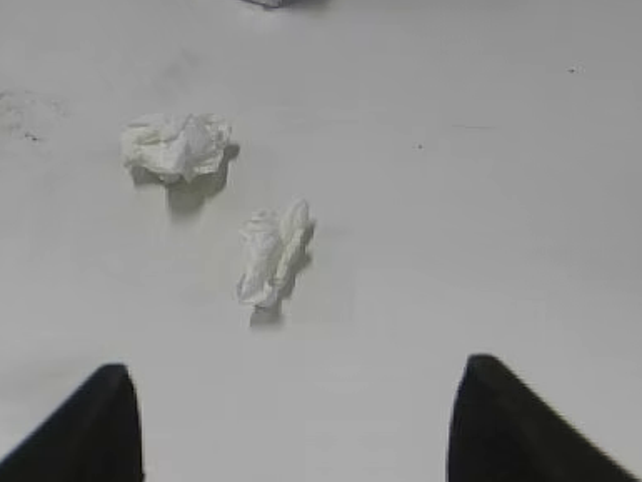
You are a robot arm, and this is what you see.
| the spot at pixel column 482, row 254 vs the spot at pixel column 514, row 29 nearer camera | The spot at pixel column 482, row 254. |
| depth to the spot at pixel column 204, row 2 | 55 cm. |
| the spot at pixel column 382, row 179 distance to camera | 45 cm. |
